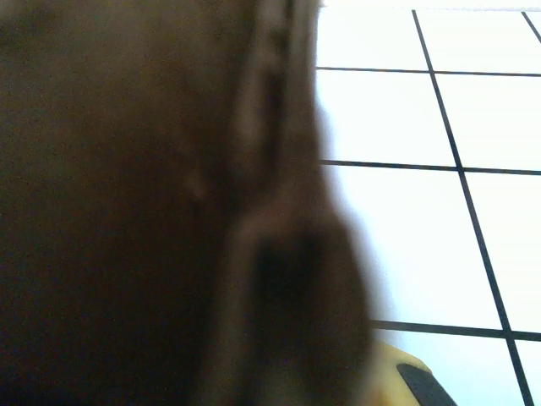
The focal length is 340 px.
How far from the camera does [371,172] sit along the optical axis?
20.9 cm

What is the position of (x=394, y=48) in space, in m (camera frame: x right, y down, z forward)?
(0.105, -0.134, 0.281)

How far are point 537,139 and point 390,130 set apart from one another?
0.10 metres

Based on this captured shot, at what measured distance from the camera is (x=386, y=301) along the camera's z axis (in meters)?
0.17

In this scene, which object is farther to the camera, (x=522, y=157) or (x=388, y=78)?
(x=388, y=78)

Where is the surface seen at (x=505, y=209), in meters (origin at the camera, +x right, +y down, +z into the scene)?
(0.137, 0.002, 0.192)

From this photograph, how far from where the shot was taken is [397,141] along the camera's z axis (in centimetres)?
22.3

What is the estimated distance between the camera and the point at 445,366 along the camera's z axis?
0.15 meters

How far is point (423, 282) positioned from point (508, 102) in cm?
16.6

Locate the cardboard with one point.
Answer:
[152, 211]

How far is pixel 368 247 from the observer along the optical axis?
18.1 centimetres

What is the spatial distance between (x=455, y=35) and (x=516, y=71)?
0.06m

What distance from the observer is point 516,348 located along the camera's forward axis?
0.15 metres

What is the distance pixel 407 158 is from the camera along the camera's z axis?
0.705 feet

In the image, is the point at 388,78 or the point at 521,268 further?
the point at 388,78

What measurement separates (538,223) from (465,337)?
8.5 centimetres

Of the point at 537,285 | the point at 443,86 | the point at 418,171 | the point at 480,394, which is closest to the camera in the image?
the point at 480,394

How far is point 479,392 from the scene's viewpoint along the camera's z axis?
0.465 feet
